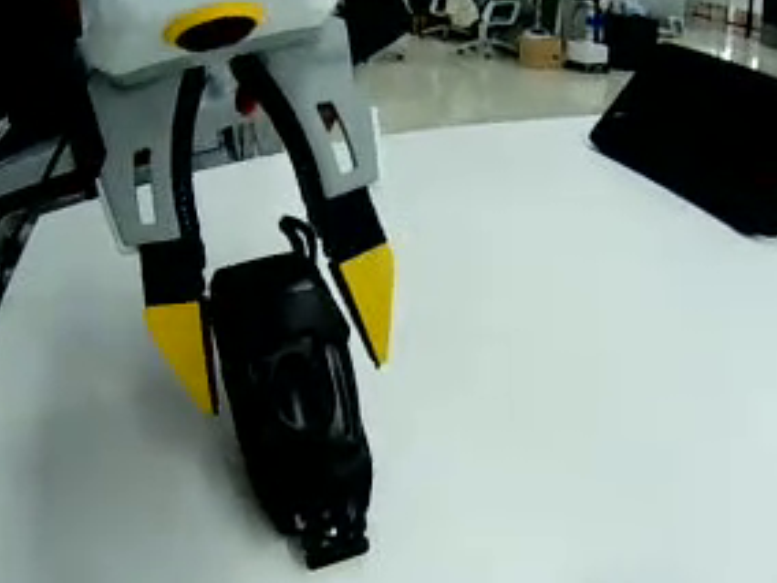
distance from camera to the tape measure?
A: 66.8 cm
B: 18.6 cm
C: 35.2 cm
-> B
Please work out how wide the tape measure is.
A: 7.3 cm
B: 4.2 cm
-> B
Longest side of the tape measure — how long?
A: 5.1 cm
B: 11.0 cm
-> B
